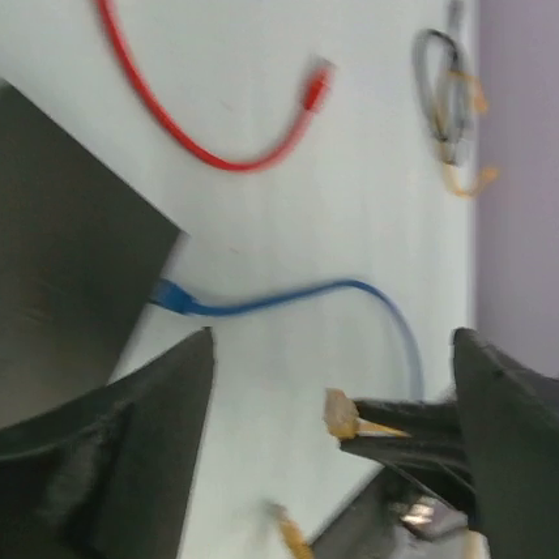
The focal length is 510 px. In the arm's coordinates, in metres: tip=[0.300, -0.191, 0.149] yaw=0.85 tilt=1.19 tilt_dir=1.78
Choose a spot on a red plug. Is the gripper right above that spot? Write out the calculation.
Red plug: at (316, 88)
Going straight down, the gripper lands at: (104, 314)
Gap right in the image ≈ 0.182 m
Gap up in the image ≈ 0.146 m
Image right, in the arm's axes = (cos(yaw), sin(yaw)) = (cos(0.85), sin(0.85)) = (0.660, 0.751)
Image up, in the arm's axes = (-sin(yaw), cos(yaw)) = (-0.751, 0.660)
Move = gap right * image right + gap up * image up = 0.182 * (0.660, 0.751) + 0.146 * (-0.751, 0.660) = (0.010, 0.233) m
Goal = tip + move = (0.300, -0.191) + (0.010, 0.233) = (0.310, 0.042) m
Distance to move = sqrt(0.010^2 + 0.233^2) = 0.233 m
Lined up (within 0.02 m)? 0.233 >= 0.02, so no
